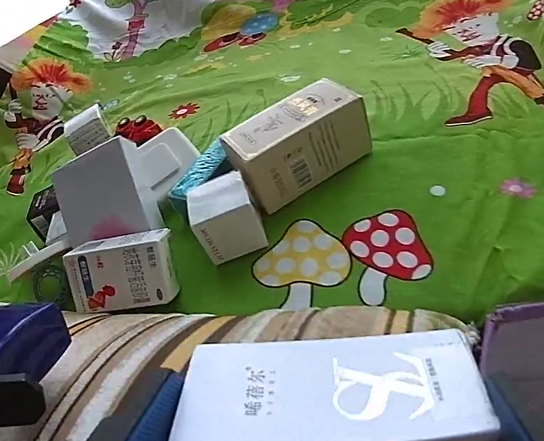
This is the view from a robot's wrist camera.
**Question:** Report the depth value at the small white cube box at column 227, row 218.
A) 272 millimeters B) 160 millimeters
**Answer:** A

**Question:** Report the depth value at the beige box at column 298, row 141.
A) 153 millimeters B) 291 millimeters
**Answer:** B

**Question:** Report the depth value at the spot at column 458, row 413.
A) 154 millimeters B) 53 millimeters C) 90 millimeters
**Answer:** C

